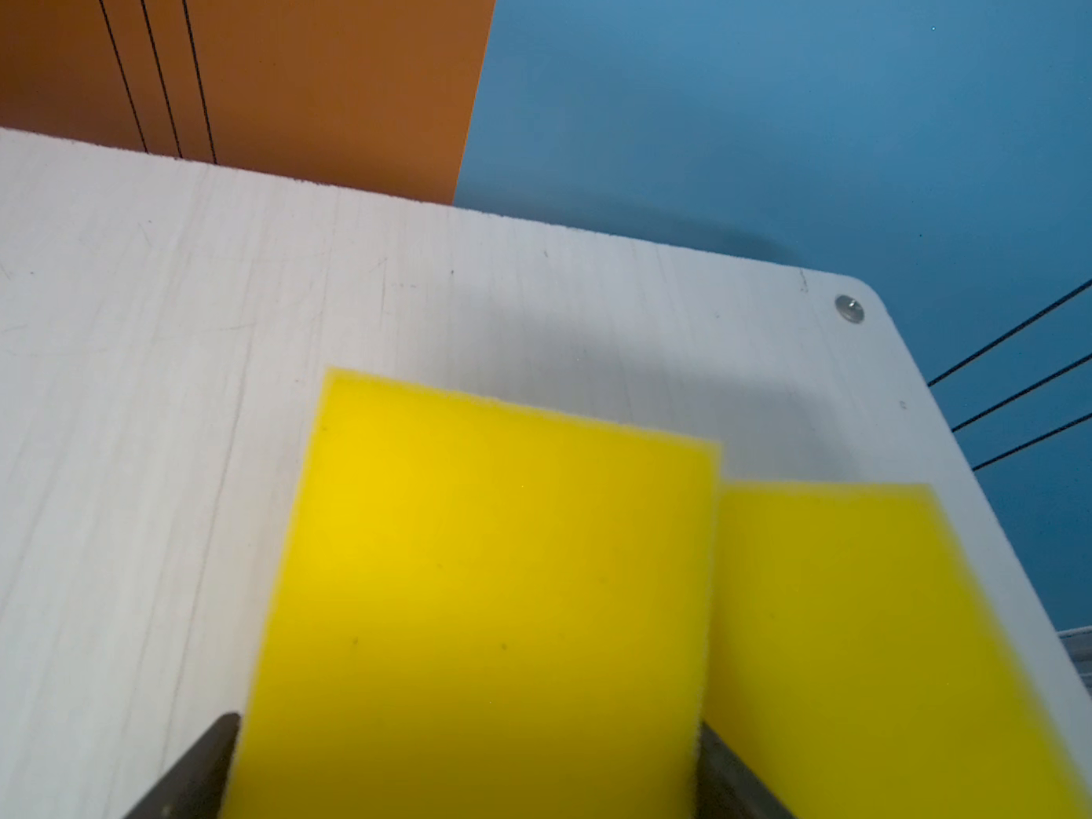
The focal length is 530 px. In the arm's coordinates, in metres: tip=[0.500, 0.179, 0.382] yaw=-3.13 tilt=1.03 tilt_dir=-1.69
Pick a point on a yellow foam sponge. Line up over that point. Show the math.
Yellow foam sponge: at (873, 702)
Where the gripper would land: (455, 750)
Error right in the image: about 0.074 m
Error up in the image: about 0.008 m
Image right, in the arm's axes = (cos(yaw), sin(yaw)) = (cos(-3.13), sin(-3.13)) = (-1.000, -0.012)
Image up, in the arm's axes = (-sin(yaw), cos(yaw)) = (0.012, -1.000)
Move = error right * image right + error up * image up = 0.074 * (-1.000, -0.012) + 0.008 * (0.012, -1.000) = (-0.074, -0.009) m
Target = tip + move = (0.500, 0.179) + (-0.074, -0.009) = (0.426, 0.170) m
Length of the move = sqrt((-0.074)^2 + (-0.009)^2) = 0.075 m
Already lined up (within 0.02 m)? 0.075 >= 0.02, so no
